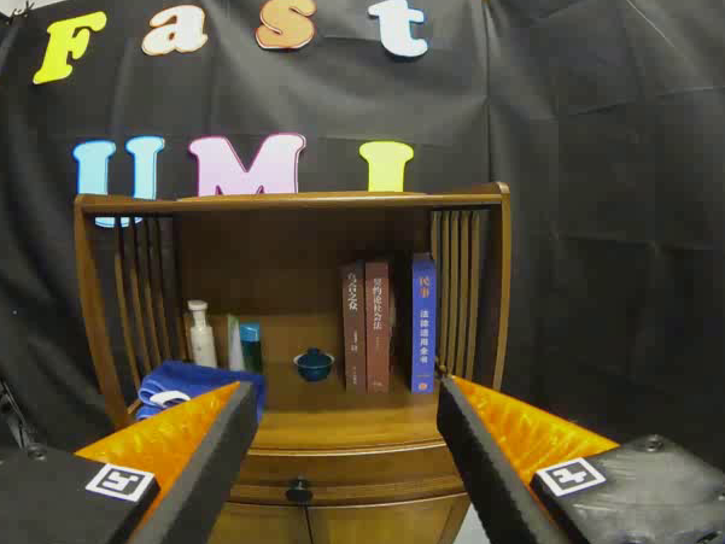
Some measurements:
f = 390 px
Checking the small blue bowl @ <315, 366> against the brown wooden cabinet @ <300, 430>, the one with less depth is the brown wooden cabinet.
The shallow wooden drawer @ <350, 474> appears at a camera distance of 502 mm.
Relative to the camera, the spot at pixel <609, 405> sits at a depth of 861 mm.
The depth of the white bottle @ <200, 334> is 682 mm.
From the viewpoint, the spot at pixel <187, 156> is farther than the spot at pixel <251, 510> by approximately 561 mm.
